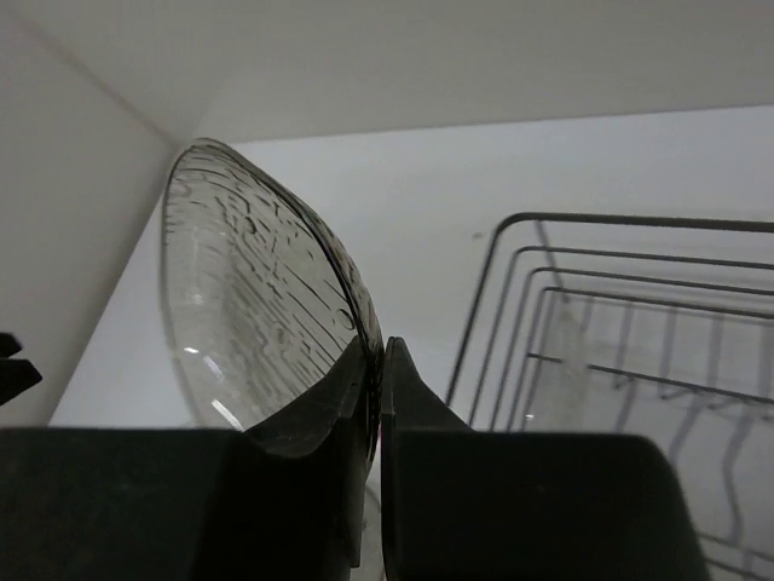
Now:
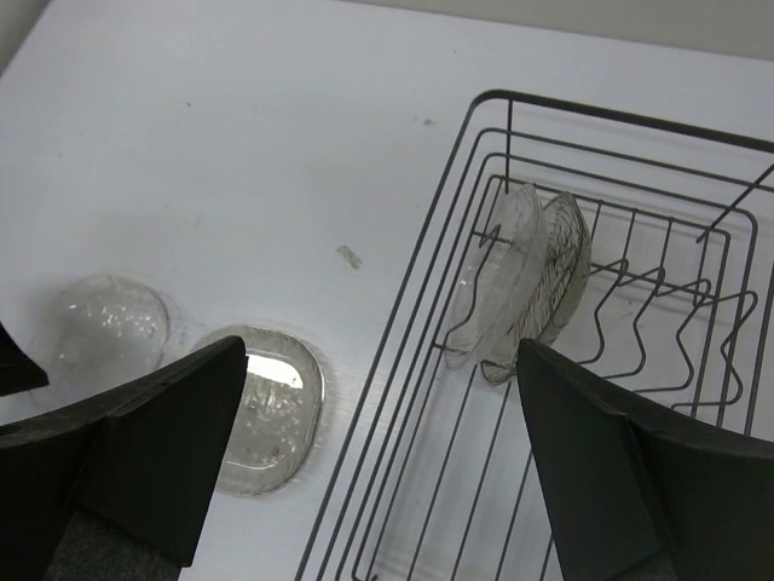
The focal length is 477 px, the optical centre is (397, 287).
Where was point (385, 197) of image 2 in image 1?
[438, 320]
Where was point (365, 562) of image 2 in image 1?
out of view
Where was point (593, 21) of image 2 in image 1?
[639, 102]
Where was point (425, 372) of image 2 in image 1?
hidden
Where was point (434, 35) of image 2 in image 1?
[476, 146]
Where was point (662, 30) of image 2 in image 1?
[723, 96]
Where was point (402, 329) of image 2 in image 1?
hidden
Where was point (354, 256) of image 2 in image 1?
hidden
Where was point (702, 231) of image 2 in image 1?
out of view
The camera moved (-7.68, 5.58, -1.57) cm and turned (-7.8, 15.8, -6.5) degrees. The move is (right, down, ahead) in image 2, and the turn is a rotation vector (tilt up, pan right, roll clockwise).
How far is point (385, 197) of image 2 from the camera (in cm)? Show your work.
Match in image 1: (438, 320)
Lens distortion: small
Without the rotation = (438, 320) rotated by (7.8, -15.8, 6.5) degrees = (305, 252)
Disparity in x = 305 - 385 = -80 px
Pixels from centre = 305 - 397 = -92 px
Depth = (focal length * move right - pixels from centre * move ahead) / disparity = (477 * (-7.68) - (-92) * (-1.57)) / (-80) = (-3663.36 - 144.44) / (-80) = -3807.8 / (-80) = 47.6 cm
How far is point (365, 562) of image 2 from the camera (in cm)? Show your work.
Match in image 1: out of view, so can't triangulate
Depth: about 37.7 cm
